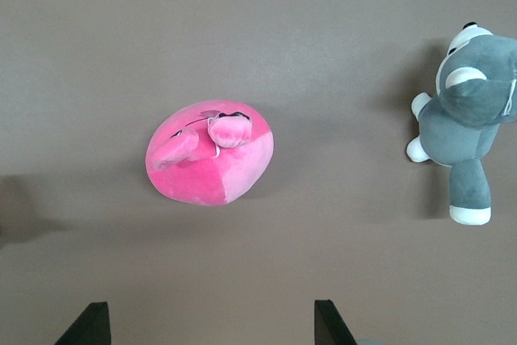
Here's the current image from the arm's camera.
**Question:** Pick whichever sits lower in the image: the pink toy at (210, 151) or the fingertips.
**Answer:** the fingertips

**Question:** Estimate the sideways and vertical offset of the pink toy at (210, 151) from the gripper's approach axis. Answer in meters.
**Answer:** 0.017 m left; 0.064 m up

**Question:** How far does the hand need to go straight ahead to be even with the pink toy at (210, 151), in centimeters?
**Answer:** 27.3 cm

